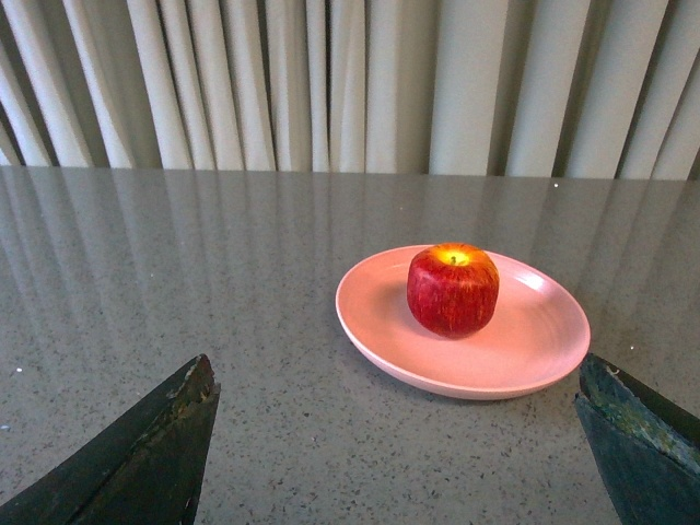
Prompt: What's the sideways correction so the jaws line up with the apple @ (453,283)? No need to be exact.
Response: 6 centimeters right

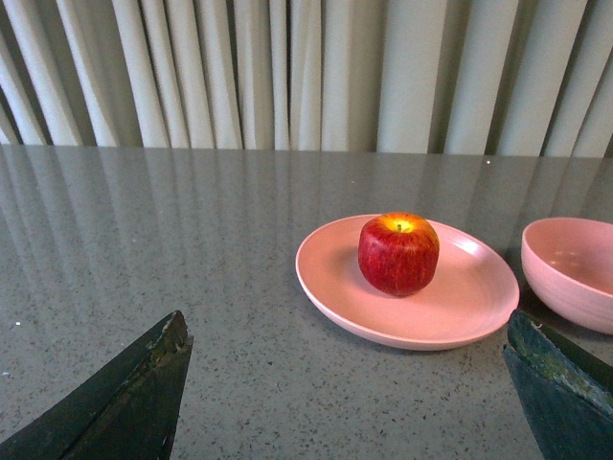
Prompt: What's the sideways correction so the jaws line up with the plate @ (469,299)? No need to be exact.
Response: 14 centimeters right

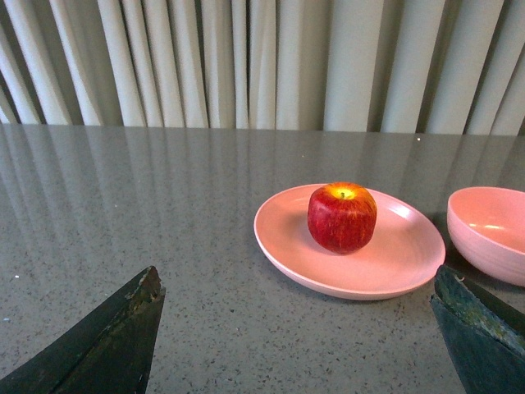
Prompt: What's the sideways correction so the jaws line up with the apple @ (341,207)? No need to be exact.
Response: 7 centimeters right

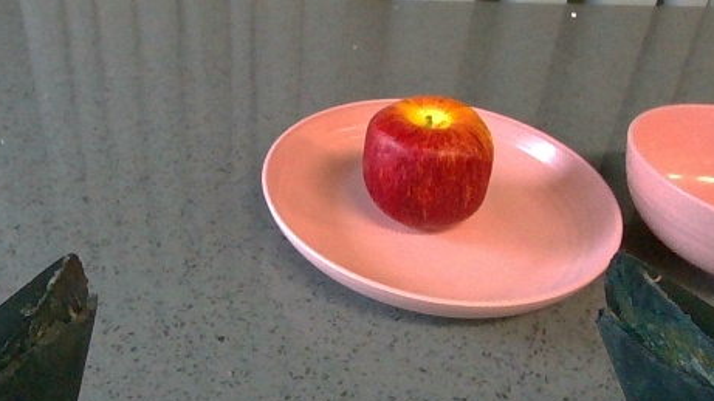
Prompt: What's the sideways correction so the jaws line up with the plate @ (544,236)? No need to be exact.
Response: 14 centimeters right

